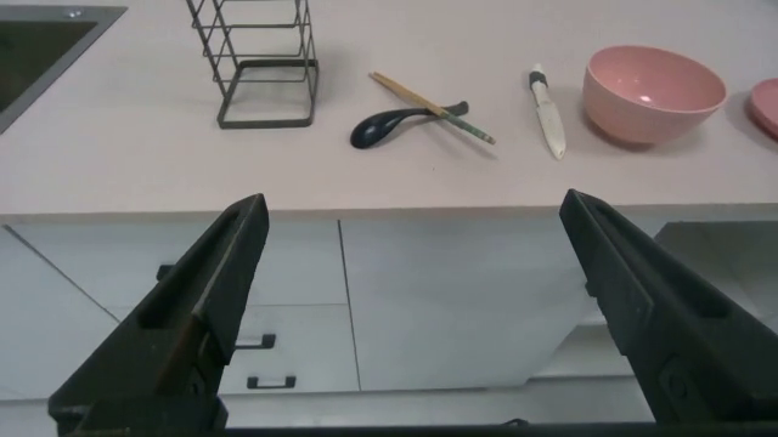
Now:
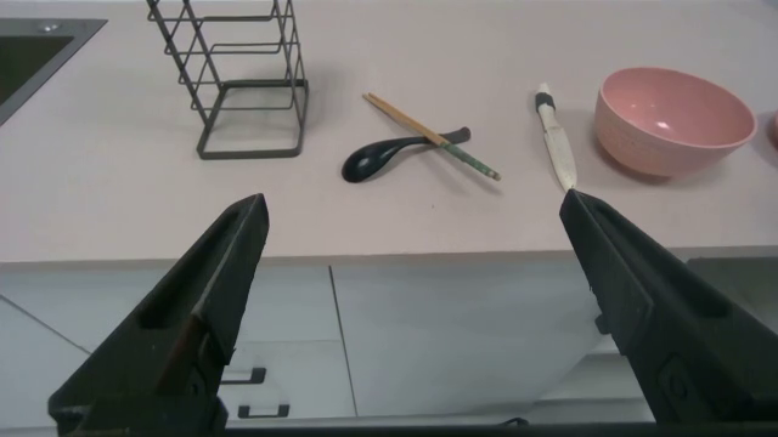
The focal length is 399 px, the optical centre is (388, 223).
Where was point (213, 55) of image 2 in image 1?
[231, 34]
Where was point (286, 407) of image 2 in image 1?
[293, 378]
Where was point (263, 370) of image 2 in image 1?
[272, 337]
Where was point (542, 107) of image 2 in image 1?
[535, 84]
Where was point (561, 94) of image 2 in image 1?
[552, 73]
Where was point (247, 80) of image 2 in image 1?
[262, 60]
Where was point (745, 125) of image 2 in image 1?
[718, 94]
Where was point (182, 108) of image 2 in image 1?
[204, 83]
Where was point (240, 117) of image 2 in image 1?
[256, 91]
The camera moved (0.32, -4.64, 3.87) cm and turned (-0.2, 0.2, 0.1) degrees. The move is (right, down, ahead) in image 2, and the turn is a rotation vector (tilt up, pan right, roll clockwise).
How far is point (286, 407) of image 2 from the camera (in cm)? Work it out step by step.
In image 1: (293, 378)
Lens distortion: small
Corrected for the turn = (293, 378) rotated by (0.2, -0.2, -0.1) degrees = (292, 377)
Shift in y = 377 - 407 = -30 px
Pixels from centre = 377 - 223 = 154 px
Depth = (focal length * move down - pixels from centre * move ahead) / shift = (399 * (-4.64) - 154 * 3.87) / (-30) = (-1851.36 - 595.98) / (-30) = -2447.34 / (-30) = 81.6 cm
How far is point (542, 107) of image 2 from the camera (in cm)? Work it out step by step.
In image 1: (535, 84)
Lens distortion: small
Corrected for the turn = (535, 84) rotated by (0.2, -0.2, -0.1) degrees = (533, 82)
Shift in y = 82 - 107 = -25 px
Pixels from centre = 82 - 223 = -141 px
Depth = (focal length * move down - pixels from centre * move ahead) / shift = (399 * (-4.64) - (-141) * 3.87) / (-25) = (-1851.36 - (-545.67)) / (-25) = -1305.69 / (-25) = 52.2 cm
